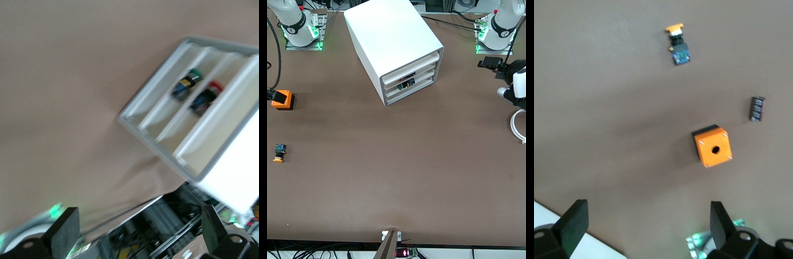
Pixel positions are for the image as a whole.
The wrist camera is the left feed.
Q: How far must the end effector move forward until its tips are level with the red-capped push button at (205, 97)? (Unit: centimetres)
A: 27.4 cm from the fingertips.
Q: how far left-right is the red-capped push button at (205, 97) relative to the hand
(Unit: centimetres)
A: 11.4 cm right.
